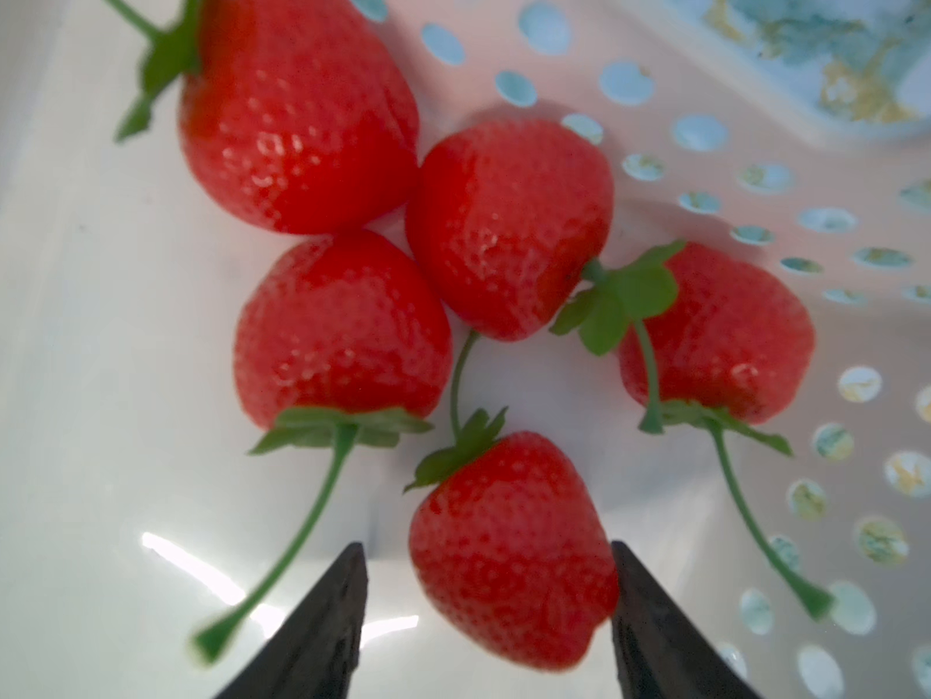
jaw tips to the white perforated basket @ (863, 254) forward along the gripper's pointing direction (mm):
12
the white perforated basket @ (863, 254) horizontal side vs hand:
right
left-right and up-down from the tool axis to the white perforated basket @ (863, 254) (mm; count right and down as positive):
(74, -69)
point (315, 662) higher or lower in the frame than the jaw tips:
lower
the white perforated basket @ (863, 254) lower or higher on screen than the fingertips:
higher
